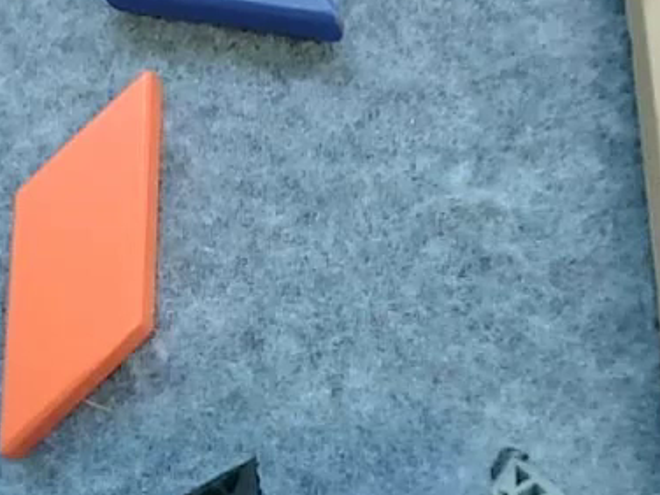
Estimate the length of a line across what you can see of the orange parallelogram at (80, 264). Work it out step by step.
Real span: about 2.6 cm
Edges: (11, 261), (157, 269)
Span in pixels = sqrt((157 - 11)^2 + (269 - 261)^2) = 146 px
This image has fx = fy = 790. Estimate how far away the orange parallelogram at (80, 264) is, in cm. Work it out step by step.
Distance = focal length * real span / span in pixels = 790 * 2.6 / 146 = 14.1 cm
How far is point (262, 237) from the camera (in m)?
0.145
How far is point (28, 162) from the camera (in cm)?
15.3
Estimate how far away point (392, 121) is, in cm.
14.6
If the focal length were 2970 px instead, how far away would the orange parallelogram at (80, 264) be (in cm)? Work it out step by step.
Distance = focal length * real span / span in pixels = 2970 * 2.6 / 146 = 52.9 cm
